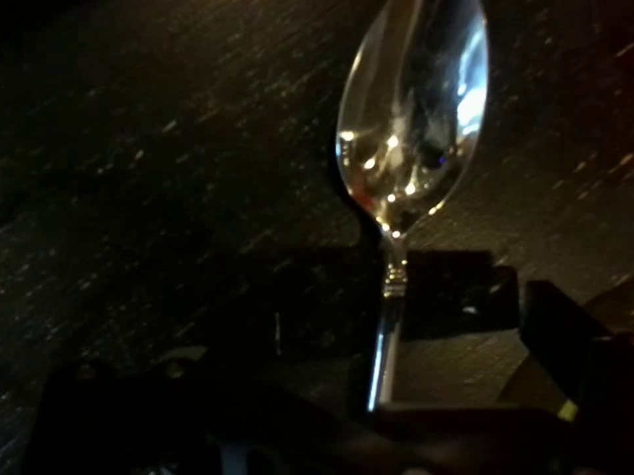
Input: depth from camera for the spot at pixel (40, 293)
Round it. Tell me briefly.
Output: 14 cm from the camera.
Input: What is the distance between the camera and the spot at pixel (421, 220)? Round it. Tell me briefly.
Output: The depth is 15 cm.
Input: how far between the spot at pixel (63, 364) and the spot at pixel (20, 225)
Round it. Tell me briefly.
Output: They're about 4 cm apart.
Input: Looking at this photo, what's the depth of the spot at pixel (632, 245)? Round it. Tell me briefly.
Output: 17 cm or so.
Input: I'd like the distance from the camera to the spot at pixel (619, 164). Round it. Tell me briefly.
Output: It's about 17 cm away.
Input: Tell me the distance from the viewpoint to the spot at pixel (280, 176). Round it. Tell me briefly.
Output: The spot at pixel (280, 176) sits about 14 cm away.
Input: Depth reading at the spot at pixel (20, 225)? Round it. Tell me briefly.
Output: 13 cm, roughly.
